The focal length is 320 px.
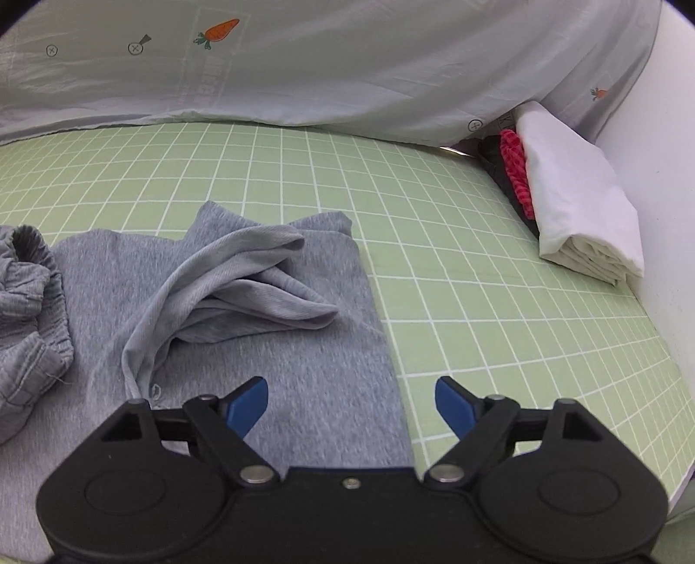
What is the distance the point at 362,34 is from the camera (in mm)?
352

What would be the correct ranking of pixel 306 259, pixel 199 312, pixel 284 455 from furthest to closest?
1. pixel 306 259
2. pixel 199 312
3. pixel 284 455

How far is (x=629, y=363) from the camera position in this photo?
0.318 metres

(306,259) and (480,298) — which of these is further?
(480,298)

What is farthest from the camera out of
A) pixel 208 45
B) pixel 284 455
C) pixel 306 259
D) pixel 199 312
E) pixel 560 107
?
pixel 560 107

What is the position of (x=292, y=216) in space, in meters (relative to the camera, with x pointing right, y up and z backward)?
(-0.062, 0.086, -0.305)

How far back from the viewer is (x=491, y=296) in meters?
0.310

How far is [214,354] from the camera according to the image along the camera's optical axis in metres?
0.182

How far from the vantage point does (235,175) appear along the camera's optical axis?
328 mm

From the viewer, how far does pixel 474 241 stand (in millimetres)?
369

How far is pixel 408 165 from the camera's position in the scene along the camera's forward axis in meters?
0.464

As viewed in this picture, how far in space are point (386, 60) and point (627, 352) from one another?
1.815ft

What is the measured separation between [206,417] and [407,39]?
525 mm

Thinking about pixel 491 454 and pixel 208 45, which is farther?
pixel 208 45

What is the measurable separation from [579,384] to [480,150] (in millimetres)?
469

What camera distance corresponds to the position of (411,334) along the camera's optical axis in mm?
250

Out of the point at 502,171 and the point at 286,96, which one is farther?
the point at 502,171

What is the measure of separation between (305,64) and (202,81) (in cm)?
16.6

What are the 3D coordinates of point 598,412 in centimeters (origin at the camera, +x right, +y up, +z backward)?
(24.5, -10.9, -24.9)

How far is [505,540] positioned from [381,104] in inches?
21.09

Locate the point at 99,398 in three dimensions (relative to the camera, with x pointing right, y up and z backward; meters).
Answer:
(-0.146, -0.053, -0.136)

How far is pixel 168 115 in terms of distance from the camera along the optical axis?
1.262 feet

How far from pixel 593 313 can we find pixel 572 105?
0.440m
